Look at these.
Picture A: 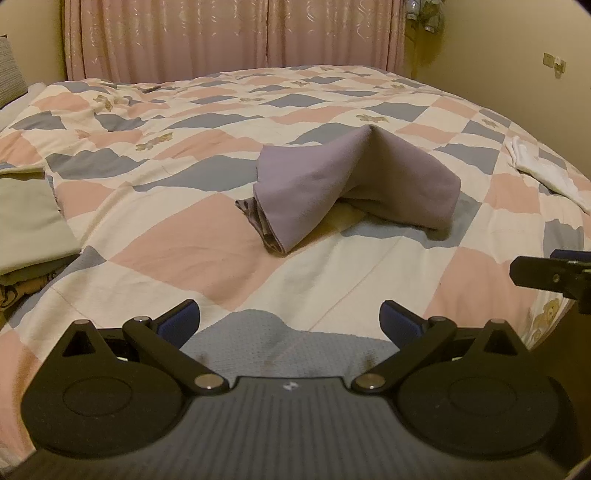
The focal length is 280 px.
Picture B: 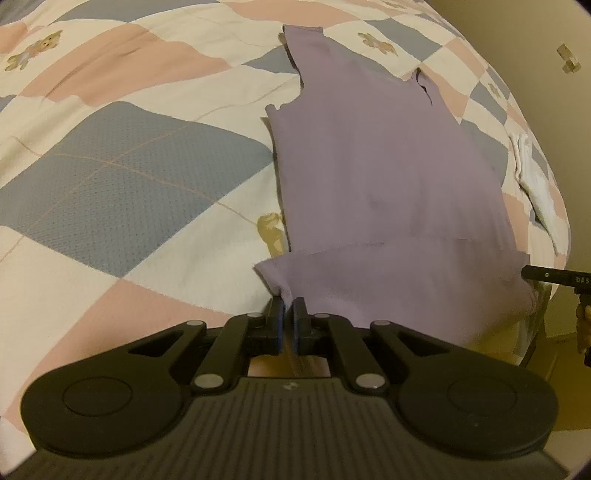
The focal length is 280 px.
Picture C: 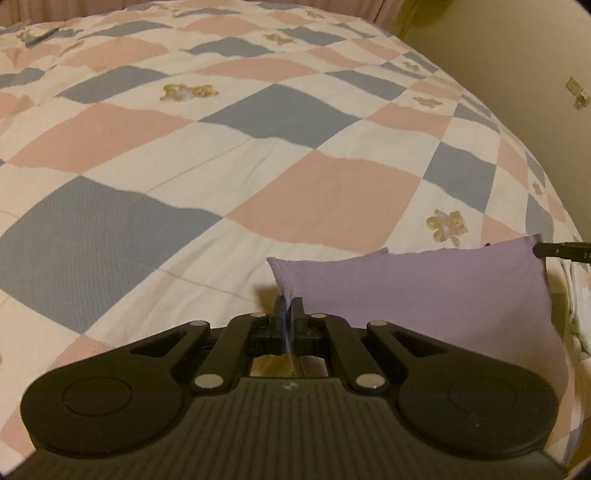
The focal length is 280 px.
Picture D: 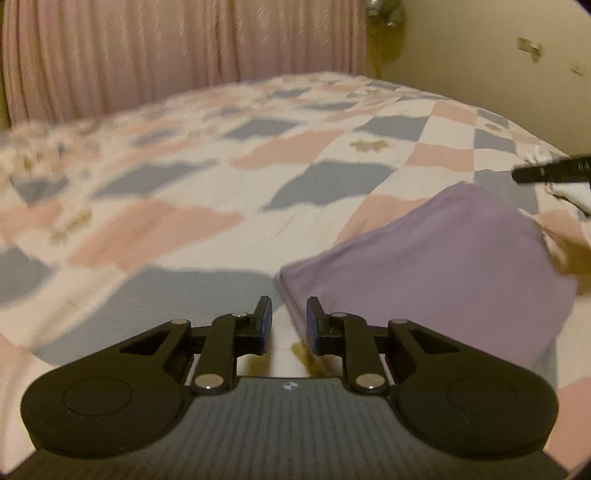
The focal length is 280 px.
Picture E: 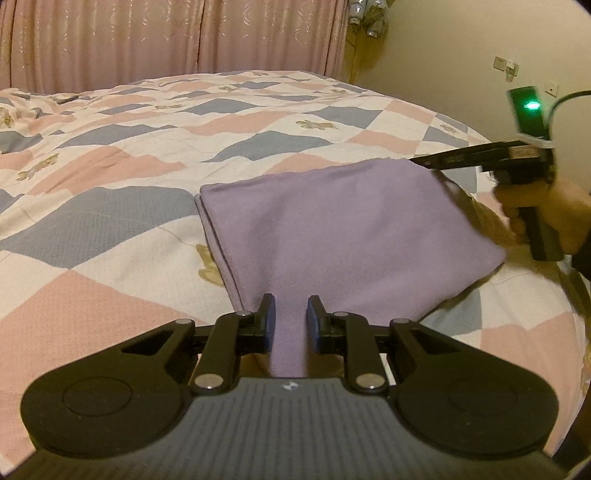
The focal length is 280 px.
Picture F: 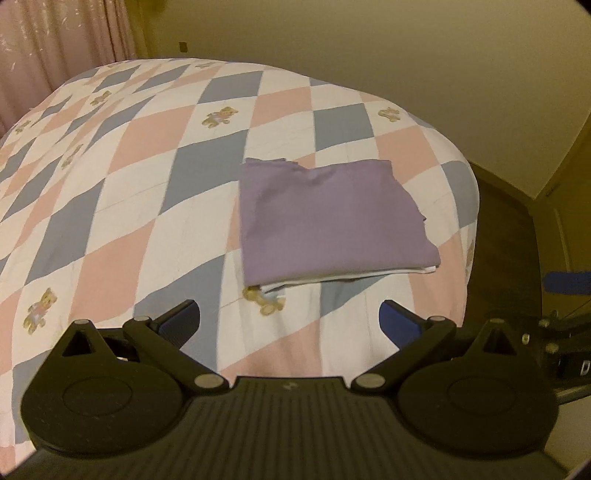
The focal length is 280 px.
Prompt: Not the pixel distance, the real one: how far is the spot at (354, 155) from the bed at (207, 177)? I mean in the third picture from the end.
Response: 22.8 cm

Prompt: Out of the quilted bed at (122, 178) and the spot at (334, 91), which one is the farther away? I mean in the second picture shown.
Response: the spot at (334, 91)

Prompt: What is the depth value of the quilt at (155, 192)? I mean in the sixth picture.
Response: 40.3 cm

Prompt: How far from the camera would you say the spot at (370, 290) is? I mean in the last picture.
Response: 32.6 cm

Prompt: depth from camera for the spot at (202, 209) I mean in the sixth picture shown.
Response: 38.4 cm

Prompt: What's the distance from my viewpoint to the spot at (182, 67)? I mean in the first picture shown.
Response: 153.3 cm

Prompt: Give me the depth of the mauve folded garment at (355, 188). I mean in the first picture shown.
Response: 29.5 cm

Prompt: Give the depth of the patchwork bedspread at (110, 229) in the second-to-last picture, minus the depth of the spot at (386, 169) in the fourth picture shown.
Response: -21.3 cm

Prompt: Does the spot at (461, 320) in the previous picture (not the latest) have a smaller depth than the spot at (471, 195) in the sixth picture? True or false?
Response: true

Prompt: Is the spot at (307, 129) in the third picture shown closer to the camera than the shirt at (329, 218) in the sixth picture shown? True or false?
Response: true

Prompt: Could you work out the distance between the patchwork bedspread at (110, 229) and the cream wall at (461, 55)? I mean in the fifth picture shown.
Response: 221.8 cm

